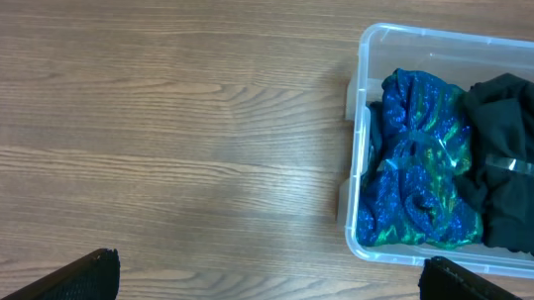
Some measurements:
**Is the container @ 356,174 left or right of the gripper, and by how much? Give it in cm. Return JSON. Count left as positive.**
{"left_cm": -9.2}

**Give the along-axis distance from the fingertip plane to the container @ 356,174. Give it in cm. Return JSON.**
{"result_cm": 24.1}

